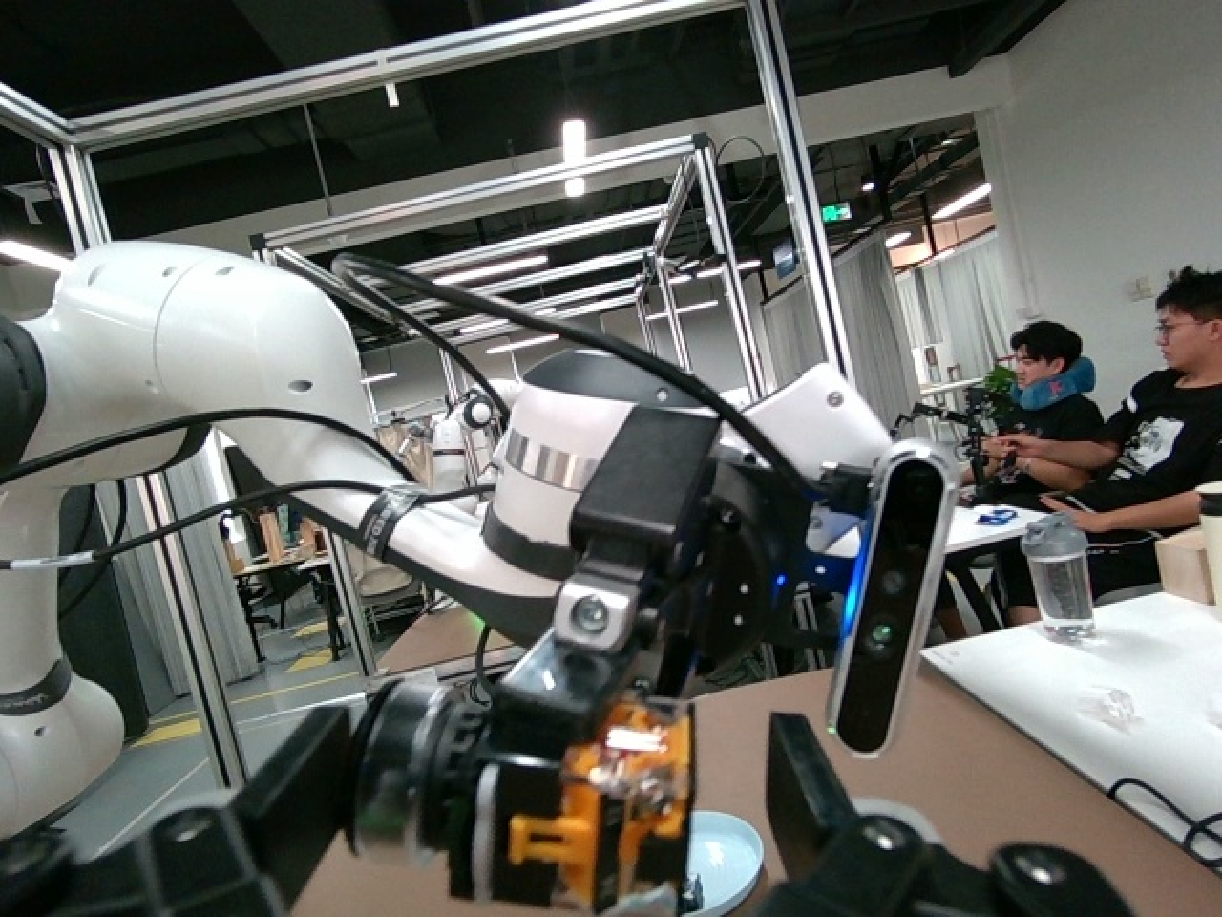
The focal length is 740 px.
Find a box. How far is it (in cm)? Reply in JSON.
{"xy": [1180, 553], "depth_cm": 112.9}
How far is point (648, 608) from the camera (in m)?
0.180
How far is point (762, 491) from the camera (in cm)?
23.7
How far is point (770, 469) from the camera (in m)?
0.242
